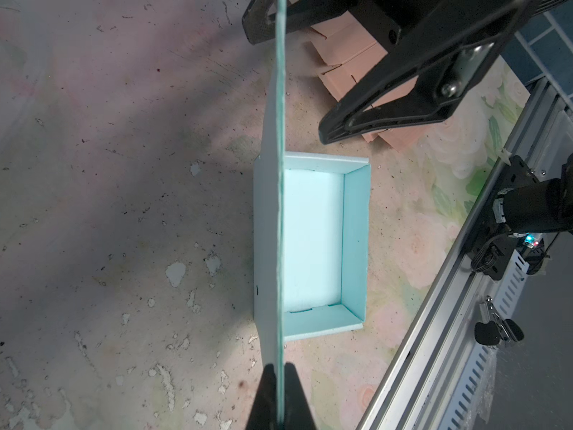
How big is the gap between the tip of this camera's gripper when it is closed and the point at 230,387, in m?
0.17

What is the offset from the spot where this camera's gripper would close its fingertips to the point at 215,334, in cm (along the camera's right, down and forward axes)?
(-6.5, 5.1, 13.7)

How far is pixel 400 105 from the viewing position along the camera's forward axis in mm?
142

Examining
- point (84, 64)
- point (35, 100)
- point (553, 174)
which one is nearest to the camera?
point (35, 100)

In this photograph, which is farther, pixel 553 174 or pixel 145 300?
pixel 553 174

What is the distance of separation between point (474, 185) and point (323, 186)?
0.934 feet

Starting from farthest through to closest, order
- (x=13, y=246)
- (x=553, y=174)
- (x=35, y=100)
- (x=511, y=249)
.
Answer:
(x=553, y=174) > (x=511, y=249) > (x=35, y=100) > (x=13, y=246)

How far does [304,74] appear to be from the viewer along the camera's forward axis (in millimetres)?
324

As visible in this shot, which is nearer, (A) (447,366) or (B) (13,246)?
(B) (13,246)

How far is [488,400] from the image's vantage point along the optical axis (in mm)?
311

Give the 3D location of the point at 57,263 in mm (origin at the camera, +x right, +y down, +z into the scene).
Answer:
(-199, 39, 199)

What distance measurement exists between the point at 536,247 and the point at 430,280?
0.23 meters

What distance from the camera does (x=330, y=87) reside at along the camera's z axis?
31.4 cm

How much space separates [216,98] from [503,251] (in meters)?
0.44

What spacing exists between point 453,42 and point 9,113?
13.05 inches

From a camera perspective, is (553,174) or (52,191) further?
(553,174)

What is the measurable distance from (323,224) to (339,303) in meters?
0.08

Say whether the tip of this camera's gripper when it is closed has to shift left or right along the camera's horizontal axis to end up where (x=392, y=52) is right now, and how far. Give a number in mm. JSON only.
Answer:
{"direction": "right", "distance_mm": 49}

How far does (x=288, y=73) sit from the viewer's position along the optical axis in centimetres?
31.6

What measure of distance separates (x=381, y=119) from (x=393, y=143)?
20.2 cm

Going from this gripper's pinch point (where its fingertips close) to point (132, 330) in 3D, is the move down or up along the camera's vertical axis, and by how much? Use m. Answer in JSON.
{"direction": "down", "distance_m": 0.039}

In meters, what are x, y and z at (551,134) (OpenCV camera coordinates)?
(0.484, -0.137, 0.474)

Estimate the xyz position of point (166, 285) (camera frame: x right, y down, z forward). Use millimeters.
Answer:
(-115, 63, 222)

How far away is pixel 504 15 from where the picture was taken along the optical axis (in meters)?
0.10

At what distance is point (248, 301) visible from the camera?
0.796 ft

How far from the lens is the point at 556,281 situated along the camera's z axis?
1.314ft

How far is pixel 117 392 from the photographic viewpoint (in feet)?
0.63
